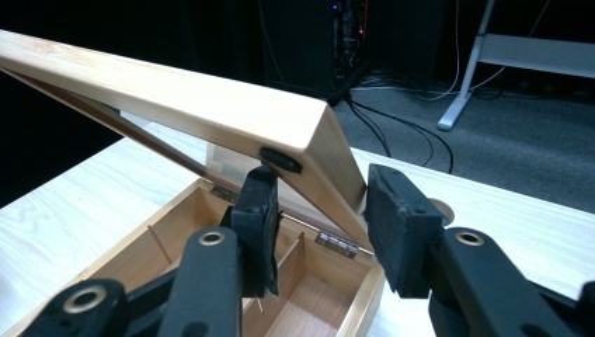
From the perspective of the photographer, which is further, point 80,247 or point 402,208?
point 80,247

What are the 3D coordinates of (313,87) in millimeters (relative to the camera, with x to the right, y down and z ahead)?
(106, -498, 1858)

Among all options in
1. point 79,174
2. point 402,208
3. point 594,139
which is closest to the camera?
point 402,208

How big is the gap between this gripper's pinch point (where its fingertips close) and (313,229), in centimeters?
18.2

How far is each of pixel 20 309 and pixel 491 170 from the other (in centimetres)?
166.0

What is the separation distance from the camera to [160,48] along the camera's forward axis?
1.374 metres

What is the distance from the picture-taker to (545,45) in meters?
1.577

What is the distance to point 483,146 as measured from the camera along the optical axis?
5.191 ft

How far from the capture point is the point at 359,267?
26.3cm

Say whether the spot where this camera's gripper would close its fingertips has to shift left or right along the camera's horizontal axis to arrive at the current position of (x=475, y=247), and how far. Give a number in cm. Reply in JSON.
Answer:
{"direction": "right", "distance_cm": 2.9}

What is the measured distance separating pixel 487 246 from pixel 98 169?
22.65 inches

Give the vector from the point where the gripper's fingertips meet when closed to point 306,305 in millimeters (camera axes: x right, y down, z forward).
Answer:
(1, 129, 195)

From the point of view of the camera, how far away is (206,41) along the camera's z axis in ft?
5.120

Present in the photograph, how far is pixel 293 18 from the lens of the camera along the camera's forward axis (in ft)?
5.345

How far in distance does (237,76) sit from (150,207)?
4.627 ft

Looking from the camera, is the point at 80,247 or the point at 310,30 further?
the point at 310,30

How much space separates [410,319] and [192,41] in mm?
1563

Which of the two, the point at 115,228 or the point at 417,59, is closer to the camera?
the point at 115,228

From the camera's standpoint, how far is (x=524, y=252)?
34.2cm

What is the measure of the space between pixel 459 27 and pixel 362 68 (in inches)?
24.93

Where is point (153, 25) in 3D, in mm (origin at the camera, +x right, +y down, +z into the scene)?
(-618, -622, 1311)

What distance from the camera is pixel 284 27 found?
65.92 inches

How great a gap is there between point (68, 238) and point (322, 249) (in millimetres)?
342

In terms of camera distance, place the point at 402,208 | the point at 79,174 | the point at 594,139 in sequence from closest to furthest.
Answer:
the point at 402,208 → the point at 79,174 → the point at 594,139

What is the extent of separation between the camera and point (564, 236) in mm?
354

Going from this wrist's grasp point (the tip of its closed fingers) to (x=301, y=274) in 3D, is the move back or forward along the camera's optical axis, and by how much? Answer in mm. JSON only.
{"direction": "forward", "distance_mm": 205}

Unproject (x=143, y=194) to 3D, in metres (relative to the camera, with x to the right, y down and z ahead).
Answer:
(-0.226, 0.037, 0.451)
